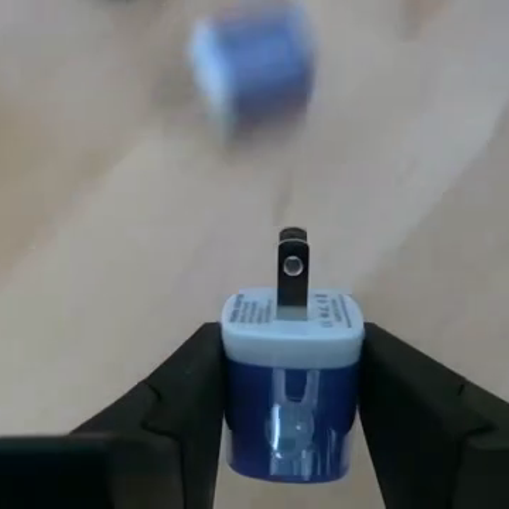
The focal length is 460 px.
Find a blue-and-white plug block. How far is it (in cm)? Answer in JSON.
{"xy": [293, 327], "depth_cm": 8.5}
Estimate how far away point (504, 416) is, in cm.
6.3
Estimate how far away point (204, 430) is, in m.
0.073
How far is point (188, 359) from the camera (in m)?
0.084
